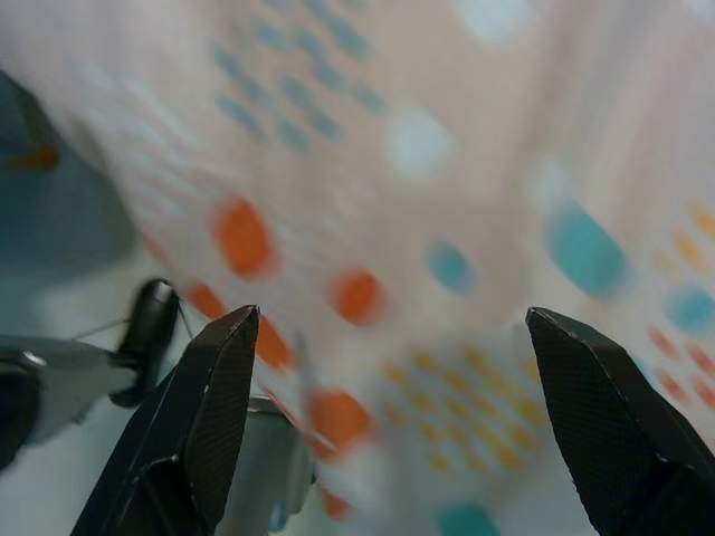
[INFO] depth diff point (238, 379) - point (132, 470): 2.9cm
[INFO] point (617, 369) observed depth: 8.2cm
[INFO] point (238, 385) depth (from camera): 9.3cm
